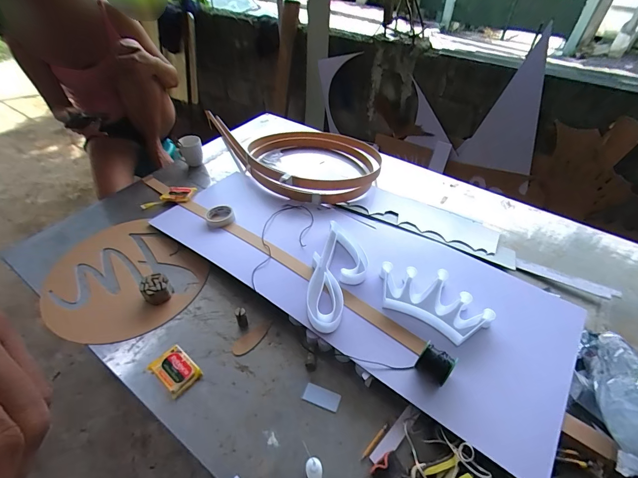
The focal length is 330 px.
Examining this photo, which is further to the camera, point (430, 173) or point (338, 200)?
point (430, 173)

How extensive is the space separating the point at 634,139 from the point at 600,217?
15.31 inches

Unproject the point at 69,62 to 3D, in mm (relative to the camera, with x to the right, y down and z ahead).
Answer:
(-800, -568, 1066)

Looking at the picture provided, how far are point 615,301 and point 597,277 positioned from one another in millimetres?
107

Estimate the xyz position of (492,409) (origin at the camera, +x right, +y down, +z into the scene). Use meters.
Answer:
(0.363, 0.358, 0.694)

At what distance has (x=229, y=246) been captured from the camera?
96.9cm

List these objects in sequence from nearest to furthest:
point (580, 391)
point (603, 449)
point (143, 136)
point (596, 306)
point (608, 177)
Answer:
point (603, 449)
point (580, 391)
point (596, 306)
point (143, 136)
point (608, 177)

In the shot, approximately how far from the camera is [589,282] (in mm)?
957

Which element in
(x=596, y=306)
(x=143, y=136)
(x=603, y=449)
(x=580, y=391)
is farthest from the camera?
(x=143, y=136)

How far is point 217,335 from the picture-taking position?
2.728 feet

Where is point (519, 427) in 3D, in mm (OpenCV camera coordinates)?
(404, 379, 669)

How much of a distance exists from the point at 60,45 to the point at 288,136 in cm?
79.0

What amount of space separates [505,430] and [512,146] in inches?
58.90

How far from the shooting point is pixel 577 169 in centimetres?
159.8

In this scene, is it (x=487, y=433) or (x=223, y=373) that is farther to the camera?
(x=223, y=373)

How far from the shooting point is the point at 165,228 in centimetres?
105.8

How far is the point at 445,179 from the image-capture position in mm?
1293

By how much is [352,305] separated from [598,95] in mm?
1466

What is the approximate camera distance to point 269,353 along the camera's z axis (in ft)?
2.623

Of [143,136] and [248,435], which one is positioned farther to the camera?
[143,136]

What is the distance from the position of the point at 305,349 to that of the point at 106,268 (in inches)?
24.79

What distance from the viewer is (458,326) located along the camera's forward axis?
2.593 feet

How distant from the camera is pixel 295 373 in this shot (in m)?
0.767
